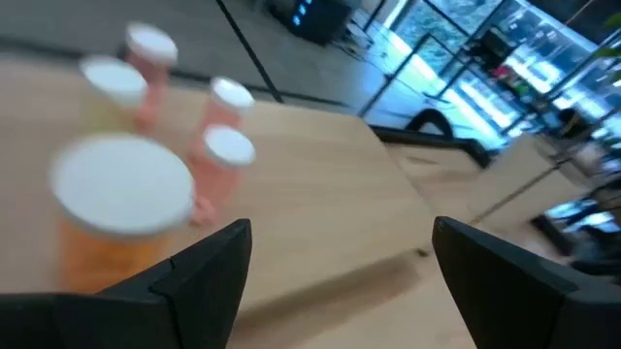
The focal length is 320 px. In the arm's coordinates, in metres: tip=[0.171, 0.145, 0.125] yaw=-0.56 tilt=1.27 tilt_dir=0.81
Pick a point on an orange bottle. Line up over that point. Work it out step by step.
Orange bottle: pixel (122, 218)
Going straight down, the gripper lands at: (238, 330)
Error right in the picture ≈ -0.065 m
Error up in the picture ≈ -0.008 m (measured parallel to the ground, though from here the point appears above the landing spot)
Picture right, in the arm's axes = (cos(yaw), sin(yaw)) = (cos(-0.56), sin(-0.56)) = (0.847, -0.531)
Picture up, in the arm's axes = (-sin(yaw), cos(yaw)) = (0.531, 0.847)
Move = error right × picture right + error up × picture up = -0.065 × (0.847, -0.531) + (-0.008) × (0.531, 0.847) = (-0.059, 0.028) m
New position = tip + move = (0.171, 0.145) + (-0.059, 0.028) = (0.112, 0.173) m
Length of the move = √((-0.059)² + 0.028²) = 0.065 m
Lined up to begin with (within 0.02 m)? 0.065 ≥ 0.02, so no
